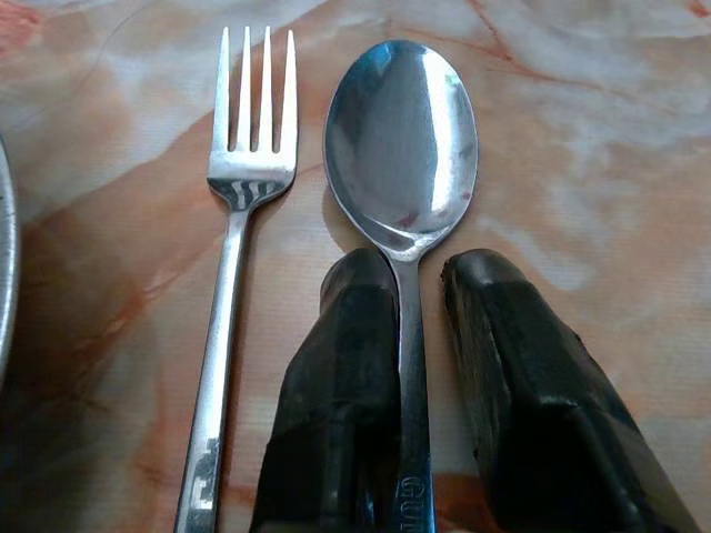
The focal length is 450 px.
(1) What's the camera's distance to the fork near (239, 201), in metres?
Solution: That's 0.114 metres.
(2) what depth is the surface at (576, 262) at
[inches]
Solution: Roughly 4.5 inches.
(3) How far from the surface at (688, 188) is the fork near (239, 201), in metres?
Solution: Somewhere around 0.129 metres.
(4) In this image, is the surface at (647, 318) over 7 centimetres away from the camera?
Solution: Yes
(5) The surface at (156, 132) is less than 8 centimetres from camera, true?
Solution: No
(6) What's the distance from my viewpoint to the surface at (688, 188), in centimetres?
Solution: It's about 13.1 centimetres away.
